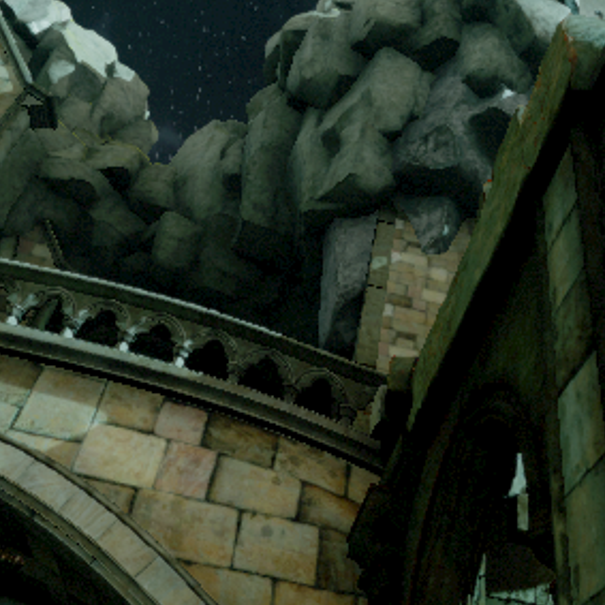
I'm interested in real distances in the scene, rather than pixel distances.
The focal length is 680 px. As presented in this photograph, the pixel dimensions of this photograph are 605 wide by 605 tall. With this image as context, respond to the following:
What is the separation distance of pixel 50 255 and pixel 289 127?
342 inches

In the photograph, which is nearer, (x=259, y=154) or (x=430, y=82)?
(x=430, y=82)

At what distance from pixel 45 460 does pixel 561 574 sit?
5425 mm

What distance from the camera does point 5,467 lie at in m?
6.42

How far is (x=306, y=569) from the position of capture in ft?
20.4

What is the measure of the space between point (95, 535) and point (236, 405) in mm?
2094

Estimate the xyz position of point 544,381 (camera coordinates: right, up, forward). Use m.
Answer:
(1.06, -0.37, 3.05)

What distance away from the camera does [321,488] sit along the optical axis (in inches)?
272

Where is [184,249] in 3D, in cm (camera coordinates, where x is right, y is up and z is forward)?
(-393, 160, 2320)

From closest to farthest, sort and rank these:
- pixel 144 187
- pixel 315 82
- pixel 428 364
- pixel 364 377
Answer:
pixel 428 364 < pixel 364 377 < pixel 315 82 < pixel 144 187

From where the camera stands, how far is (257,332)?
855cm

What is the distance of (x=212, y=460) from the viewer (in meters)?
6.95

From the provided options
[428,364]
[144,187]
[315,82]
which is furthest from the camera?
[144,187]

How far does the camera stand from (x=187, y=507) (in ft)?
21.4

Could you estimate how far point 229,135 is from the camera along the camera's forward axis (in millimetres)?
27502

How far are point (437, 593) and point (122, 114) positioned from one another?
93.6ft

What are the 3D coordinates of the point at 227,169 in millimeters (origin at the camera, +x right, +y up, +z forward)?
(-2735, 4481, 25663)

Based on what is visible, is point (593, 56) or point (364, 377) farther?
point (364, 377)

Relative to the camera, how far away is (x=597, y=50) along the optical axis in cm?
383

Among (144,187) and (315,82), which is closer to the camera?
(315,82)

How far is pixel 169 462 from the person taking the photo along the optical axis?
6860 millimetres

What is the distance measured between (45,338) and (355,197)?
1171cm

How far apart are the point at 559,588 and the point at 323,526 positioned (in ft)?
14.8
